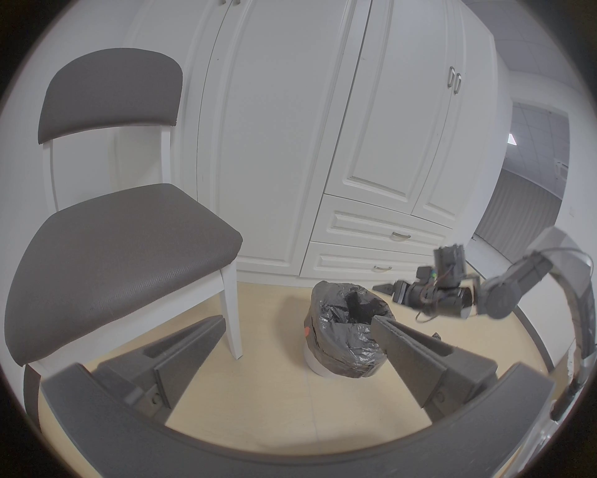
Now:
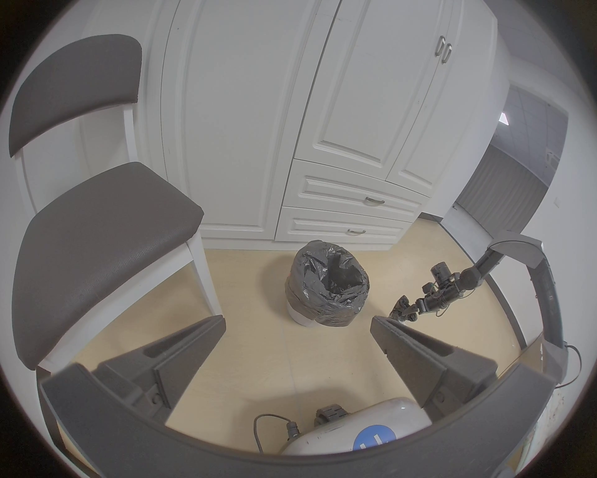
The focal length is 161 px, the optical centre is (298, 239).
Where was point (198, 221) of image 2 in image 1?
[237, 247]
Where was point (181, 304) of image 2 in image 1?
hidden
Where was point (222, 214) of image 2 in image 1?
[249, 246]
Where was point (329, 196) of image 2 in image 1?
[357, 231]
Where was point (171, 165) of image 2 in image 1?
[203, 193]
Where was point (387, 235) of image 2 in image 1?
[413, 271]
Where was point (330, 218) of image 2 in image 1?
[357, 254]
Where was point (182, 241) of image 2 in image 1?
[217, 267]
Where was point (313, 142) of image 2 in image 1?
[343, 177]
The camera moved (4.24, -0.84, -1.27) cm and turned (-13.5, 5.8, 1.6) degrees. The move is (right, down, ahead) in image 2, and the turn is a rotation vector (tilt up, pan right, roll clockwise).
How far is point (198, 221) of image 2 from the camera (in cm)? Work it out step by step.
Match in image 1: (237, 247)
Lens distortion: too large to triangulate
Depth by eye ≈ 20.8 cm
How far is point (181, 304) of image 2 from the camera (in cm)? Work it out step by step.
Match in image 1: hidden, so can't triangulate
Depth by eye ≈ 47.4 cm
